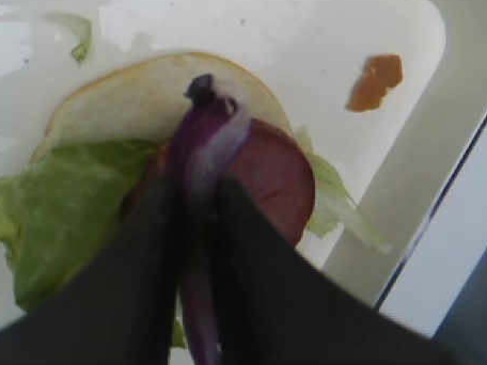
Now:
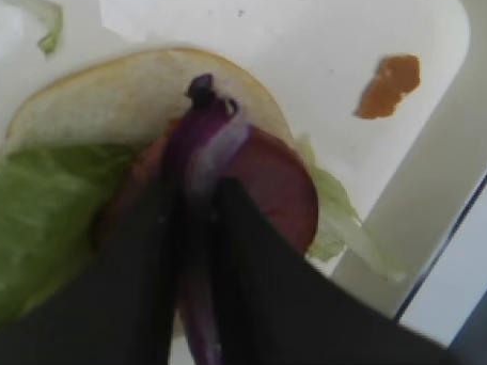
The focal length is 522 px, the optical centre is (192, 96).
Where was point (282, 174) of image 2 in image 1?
[282, 159]
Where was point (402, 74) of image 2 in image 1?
[386, 71]
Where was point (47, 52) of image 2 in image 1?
[79, 60]
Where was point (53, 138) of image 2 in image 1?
[86, 133]
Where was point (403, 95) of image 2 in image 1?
[387, 90]
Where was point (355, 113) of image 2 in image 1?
[346, 106]
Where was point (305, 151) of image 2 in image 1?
[304, 140]
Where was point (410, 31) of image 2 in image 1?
[392, 33]
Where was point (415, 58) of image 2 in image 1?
[397, 57]
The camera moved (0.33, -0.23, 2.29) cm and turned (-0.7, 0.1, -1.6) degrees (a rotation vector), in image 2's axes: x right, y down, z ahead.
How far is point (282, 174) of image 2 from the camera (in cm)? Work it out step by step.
Match in image 1: (282, 159)
Lens distortion: small
Corrected for the turn = (282, 159) rotated by (0.7, -0.1, 1.6) degrees = (279, 155)
Parallax in y = 155 − 174 = -19 px
Pixels from centre = 155 − 96 = 59 px
Depth = (focal length × move down − pixels from centre × move ahead) / parallax = (522 × (-0.23) − 59 × 2.29) / (-19) = (-120.06 − 135.11) / (-19) = -255.17 / (-19) = 13.4 cm
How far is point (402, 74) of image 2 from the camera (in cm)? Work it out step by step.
Match in image 1: (386, 71)
Lens distortion: small
Corrected for the turn = (386, 71) rotated by (0.7, -0.1, 1.6) degrees = (386, 70)
Parallax in x = 386 − 402 = -16 px
Pixels from centre = 386 − 192 = 194 px
Depth = (focal length × move right − pixels from centre × move ahead) / parallax = (522 × 0.33 − 194 × 2.29) / (-16) = (172.26 − 444.26) / (-16) = -272 / (-16) = 17.0 cm
